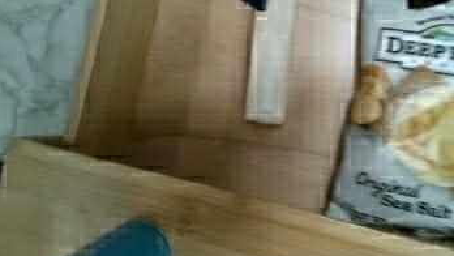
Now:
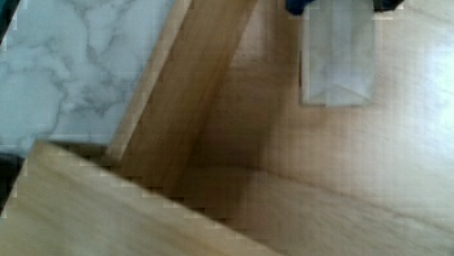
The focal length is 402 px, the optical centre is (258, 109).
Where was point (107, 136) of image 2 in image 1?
[60, 128]
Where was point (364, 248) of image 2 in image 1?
[267, 176]
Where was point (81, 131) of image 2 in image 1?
[37, 128]
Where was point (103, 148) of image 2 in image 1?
[60, 137]
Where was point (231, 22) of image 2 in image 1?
[141, 27]
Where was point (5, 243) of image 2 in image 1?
[4, 212]
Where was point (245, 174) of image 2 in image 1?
[174, 139]
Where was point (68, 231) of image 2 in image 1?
[47, 196]
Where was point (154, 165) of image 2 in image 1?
[101, 143]
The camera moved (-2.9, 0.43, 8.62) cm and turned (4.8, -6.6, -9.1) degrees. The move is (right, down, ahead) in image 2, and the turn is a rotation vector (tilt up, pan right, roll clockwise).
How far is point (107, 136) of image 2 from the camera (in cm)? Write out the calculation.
Match in image 1: (60, 128)
Lens distortion: small
With the camera's turn undone = (60, 128) rotated by (-4.8, 6.6, 9.1) degrees = (111, 133)
Parallax in x = 111 - 107 = 4 px, too small to triangulate
Depth ≈ 31.2 cm
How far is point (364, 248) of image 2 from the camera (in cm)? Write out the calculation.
Match in image 1: (267, 176)
Lens distortion: small
With the camera's turn undone = (267, 176) rotated by (-4.8, 6.6, 9.1) degrees = (300, 216)
Parallax in x = 300 - 364 = -64 px
Pixels from centre = 300 - 258 = 42 px
Depth = (focal length × move right - pixels from centre × move ahead) / parallax = (402 × (-2.9) - 42 × 8.62) / (-64) = (-1165.8 - 362.04) / (-64) = -1527.84 / (-64) = 23.9 cm
